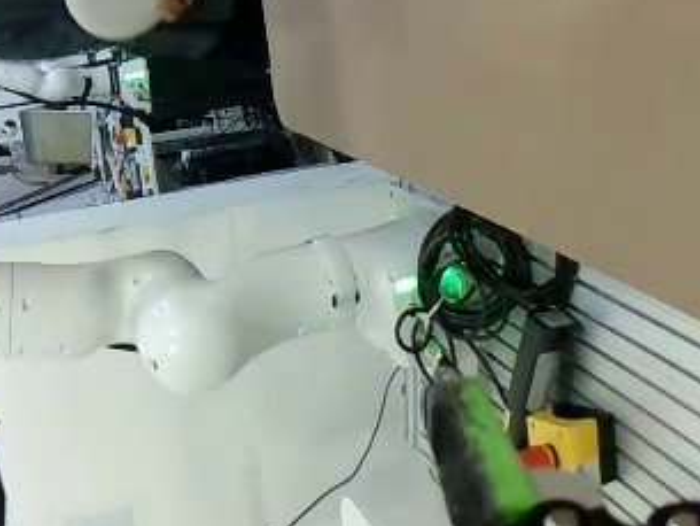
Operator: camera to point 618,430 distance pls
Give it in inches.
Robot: 30 in.
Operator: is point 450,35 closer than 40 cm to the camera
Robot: No
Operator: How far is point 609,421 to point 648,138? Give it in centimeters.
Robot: Around 39 cm.
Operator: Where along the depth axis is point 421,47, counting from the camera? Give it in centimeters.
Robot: Depth: 71 cm.
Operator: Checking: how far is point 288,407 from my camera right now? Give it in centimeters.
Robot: 194 cm from the camera.
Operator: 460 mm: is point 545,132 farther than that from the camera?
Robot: Yes
